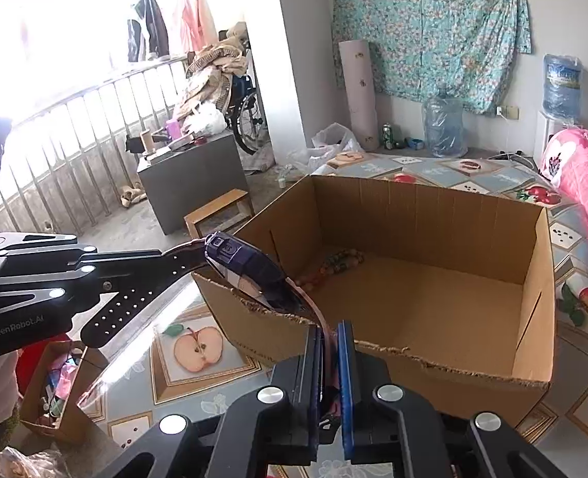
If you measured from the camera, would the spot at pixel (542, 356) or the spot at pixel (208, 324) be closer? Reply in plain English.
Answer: For the spot at pixel (542, 356) versus the spot at pixel (208, 324), closer to the camera is the spot at pixel (542, 356).
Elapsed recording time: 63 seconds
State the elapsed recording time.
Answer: 63 seconds
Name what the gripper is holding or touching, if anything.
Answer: A dark watch-like item with a strap
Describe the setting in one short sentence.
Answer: It is a bright, cluttered room with a railing and a table covered by a patterned cloth.
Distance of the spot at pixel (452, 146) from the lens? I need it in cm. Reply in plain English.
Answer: The camera's distance to the spot at pixel (452, 146) comes out to 181.1 centimetres.
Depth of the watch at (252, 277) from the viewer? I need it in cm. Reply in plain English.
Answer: The range from the camera to the watch at (252, 277) is 14.5 centimetres.
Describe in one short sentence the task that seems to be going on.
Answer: A strapped item is being moved at the edge of an open cardboard box.
